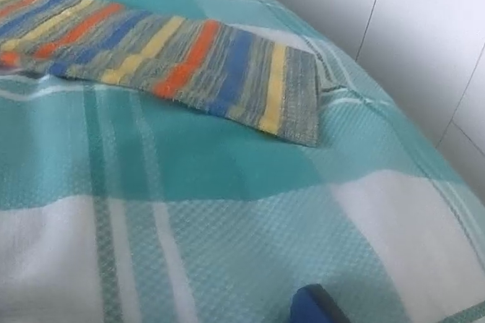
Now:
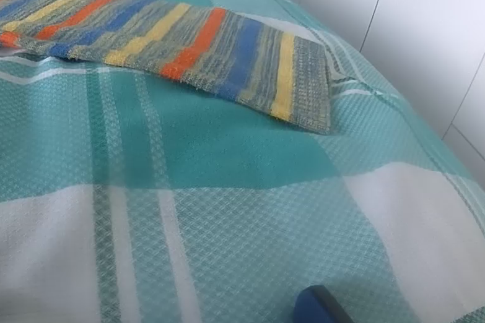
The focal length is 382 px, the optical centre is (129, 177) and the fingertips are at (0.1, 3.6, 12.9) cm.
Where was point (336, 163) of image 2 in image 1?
[323, 173]
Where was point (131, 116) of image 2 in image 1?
[127, 132]
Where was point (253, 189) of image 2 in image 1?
[242, 200]
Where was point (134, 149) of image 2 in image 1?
[129, 164]
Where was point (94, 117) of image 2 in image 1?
[92, 134]
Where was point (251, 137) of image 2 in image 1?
[241, 151]
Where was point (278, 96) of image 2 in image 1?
[267, 111]
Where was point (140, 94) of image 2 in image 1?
[135, 112]
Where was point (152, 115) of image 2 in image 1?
[146, 132]
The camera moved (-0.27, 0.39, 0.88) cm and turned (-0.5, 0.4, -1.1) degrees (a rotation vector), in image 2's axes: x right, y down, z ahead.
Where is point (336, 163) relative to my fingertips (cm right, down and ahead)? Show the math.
In image 1: (323, 173)
Lens distortion: too large to triangulate
Estimated depth ≈ 14.9 cm
Right of the camera ≈ 9.0 cm
Down from the camera ≈ -0.6 cm
Offset = (right, down, depth) - fingertips = (9.0, -0.6, 14.9) - (0.1, 3.6, 12.9) = (8.9, -4.2, 2.0) cm
Would closing now pinch that exact spot? no
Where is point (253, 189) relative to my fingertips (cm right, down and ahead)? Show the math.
In image 1: (242, 200)
Lens distortion: small
With the camera's turn undone = (242, 200) rotated by (0.5, -0.4, 1.1) degrees = (239, 199)
Disparity in x = 239 - 253 = -14 px
Pixels from centre = 239 - 129 = 110 px
Depth = (focal length * move right - pixels from centre * move ahead) / disparity = (382 * (-0.27) - 110 * 0.88) / (-14) = (-103.14 - 96.8) / (-14) = -199.94 / (-14) = 14.3 cm
Right of the camera ≈ 4.8 cm
Down from the camera ≈ 0.4 cm
Offset = (right, down, depth) - fingertips = (4.8, 0.4, 14.3) - (0.1, 3.6, 12.9) = (4.7, -3.2, 1.4) cm
Would closing now pinch that exact spot? no
